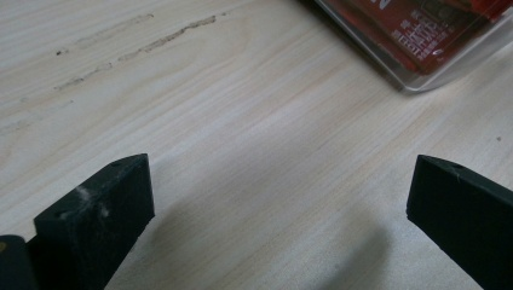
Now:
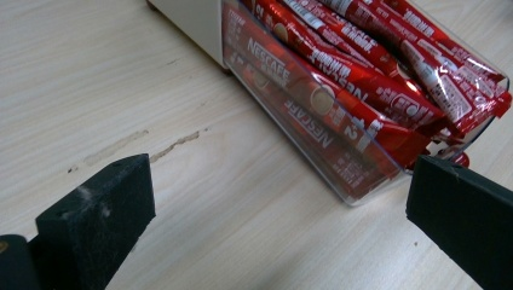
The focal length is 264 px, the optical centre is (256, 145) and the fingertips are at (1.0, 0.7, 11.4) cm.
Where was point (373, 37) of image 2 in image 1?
out of view
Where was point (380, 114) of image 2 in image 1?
out of view
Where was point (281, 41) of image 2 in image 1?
out of view
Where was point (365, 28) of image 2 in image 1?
out of view
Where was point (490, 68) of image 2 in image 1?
out of view
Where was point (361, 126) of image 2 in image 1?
out of view
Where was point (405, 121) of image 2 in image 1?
out of view
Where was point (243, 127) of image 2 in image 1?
[270, 12]
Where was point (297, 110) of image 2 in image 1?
out of view
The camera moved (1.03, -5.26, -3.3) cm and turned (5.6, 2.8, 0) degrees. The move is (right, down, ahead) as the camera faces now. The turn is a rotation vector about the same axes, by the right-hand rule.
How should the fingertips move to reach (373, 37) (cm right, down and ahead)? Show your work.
Match in image 1: out of view, so can't triangulate
Estimated depth ≈ 17.1 cm
Right of the camera ≈ 7.7 cm
Down from the camera ≈ -7.1 cm
From the fingertips = (right, down, depth) − fingertips = (7.7, -7.1, 17.1) − (1.0, 0.7, 11.4) = (6.7, -7.8, 5.7) cm
Between the fingers? no
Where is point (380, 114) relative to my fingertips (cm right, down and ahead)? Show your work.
Match in image 1: out of view, so can't triangulate
Estimated depth ≈ 13.0 cm
Right of the camera = (x − centre x) × depth ÷ focal length = (380 − 256) × 13.0 ÷ 264 = 6.1 cm
Down from the camera = (y − centre y) × depth ÷ focal length = (114 − 145) × 13.0 ÷ 264 = -1.5 cm
From the fingertips = (right, down, depth) − fingertips = (6.1, -1.5, 13.0) − (1.0, 0.7, 11.4) = (5.1, -2.2, 1.6) cm
Between the fingers? no
